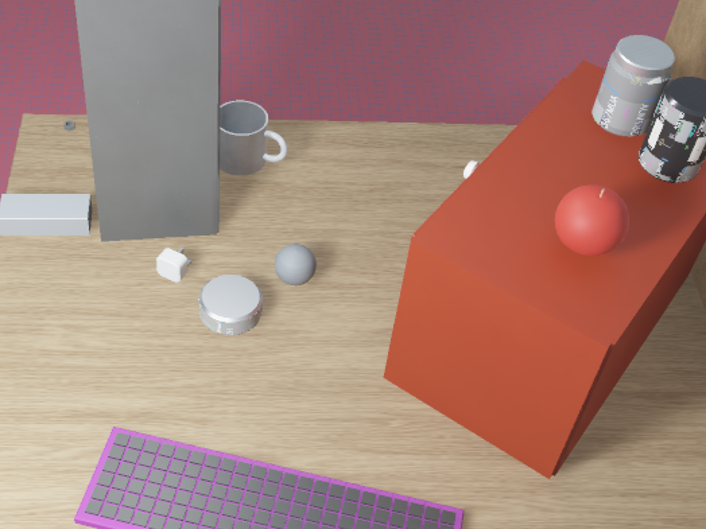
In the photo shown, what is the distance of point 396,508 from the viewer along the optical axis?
1.242m

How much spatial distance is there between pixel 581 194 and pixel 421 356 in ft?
0.947

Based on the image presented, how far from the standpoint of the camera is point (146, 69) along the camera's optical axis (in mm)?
1295

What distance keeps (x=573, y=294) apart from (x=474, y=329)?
12.3cm

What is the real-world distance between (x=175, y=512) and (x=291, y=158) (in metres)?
0.649

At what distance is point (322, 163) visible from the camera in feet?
5.446

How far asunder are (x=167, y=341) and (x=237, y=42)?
1624 mm

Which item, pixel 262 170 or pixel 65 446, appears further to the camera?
pixel 262 170

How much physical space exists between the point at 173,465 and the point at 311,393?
20.8 cm

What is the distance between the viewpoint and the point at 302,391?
1.362m

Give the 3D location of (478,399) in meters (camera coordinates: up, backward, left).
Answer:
(-0.164, -1.298, -0.153)

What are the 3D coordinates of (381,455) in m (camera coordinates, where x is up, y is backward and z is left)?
(-0.235, -1.309, -0.035)

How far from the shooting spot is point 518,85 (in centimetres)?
284.1

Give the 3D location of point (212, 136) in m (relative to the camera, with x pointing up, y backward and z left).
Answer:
(0.170, -1.394, 0.186)

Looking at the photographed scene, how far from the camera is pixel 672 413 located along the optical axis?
139.8cm

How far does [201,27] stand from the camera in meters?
1.265

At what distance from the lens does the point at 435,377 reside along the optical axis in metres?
1.323

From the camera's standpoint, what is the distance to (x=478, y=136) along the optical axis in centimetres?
174.0

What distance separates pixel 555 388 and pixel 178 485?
449 millimetres
